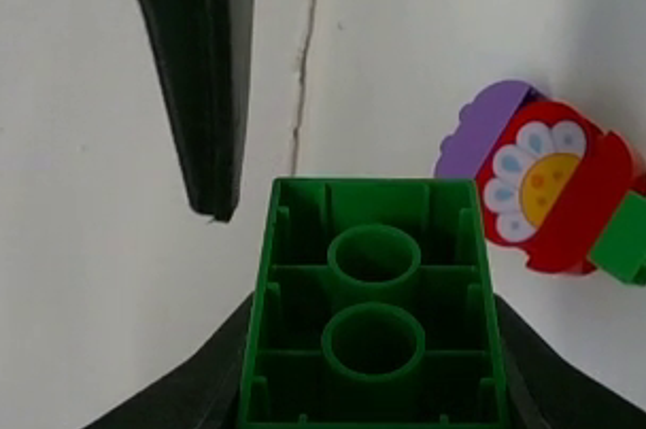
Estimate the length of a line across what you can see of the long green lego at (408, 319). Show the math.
True span ≈ 3.2 cm
Endpoints: (251, 317), (495, 321)
Span in the image = sqrt((495 - 251)^2 + (321 - 317)^2) = 244 px
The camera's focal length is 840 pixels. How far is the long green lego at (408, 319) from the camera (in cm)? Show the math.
Distance from the camera = focal length * true span / span in the image = 840 * 3.2 / 244 = 11.0 cm
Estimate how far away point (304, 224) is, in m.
0.132
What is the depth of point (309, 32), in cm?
43.9
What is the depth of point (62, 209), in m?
0.510
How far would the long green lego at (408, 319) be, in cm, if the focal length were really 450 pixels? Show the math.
Distance from the camera = focal length * true span / span in the image = 450 * 3.2 / 244 = 5.9 cm
